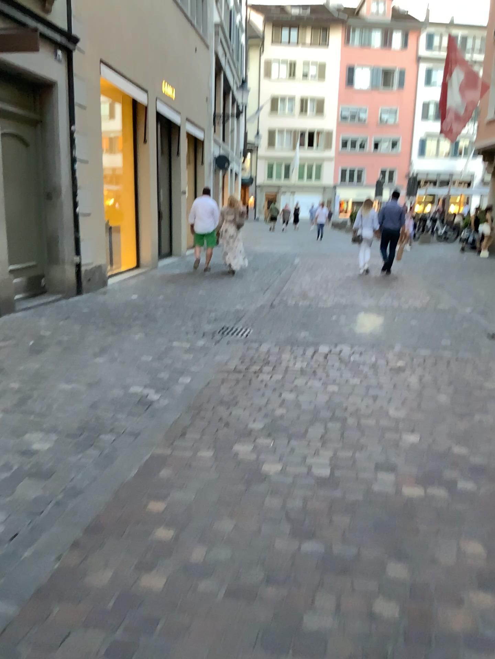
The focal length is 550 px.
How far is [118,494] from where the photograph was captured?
99.7 inches

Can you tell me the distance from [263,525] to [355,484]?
611 millimetres

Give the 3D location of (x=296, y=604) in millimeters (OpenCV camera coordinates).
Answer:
(167, 948, 1838)

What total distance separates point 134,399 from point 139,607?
215 centimetres

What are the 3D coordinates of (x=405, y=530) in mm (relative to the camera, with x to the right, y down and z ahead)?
(655, 862, 2271)

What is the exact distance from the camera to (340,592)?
1842mm

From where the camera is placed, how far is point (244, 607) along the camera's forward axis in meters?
1.84

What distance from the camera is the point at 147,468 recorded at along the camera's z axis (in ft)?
9.16

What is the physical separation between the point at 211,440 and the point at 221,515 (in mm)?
813

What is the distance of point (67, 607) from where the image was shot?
1.83m

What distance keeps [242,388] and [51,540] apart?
2095 mm

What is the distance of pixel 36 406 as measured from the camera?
3699 mm

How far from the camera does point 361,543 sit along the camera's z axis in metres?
2.17

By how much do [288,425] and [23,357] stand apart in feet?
8.67

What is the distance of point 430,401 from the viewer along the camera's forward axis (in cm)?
366

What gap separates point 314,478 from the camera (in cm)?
269

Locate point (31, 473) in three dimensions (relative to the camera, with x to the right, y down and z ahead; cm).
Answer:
(-107, 75, 271)

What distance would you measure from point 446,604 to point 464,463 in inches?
42.6
